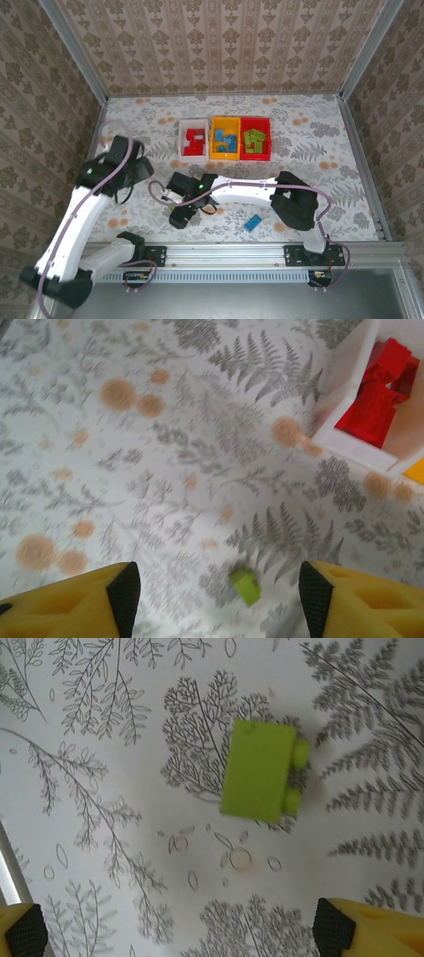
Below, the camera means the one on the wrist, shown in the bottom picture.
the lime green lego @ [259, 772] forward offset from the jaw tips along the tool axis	2.9 centimetres
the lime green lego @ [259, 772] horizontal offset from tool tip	2.6 centimetres to the right
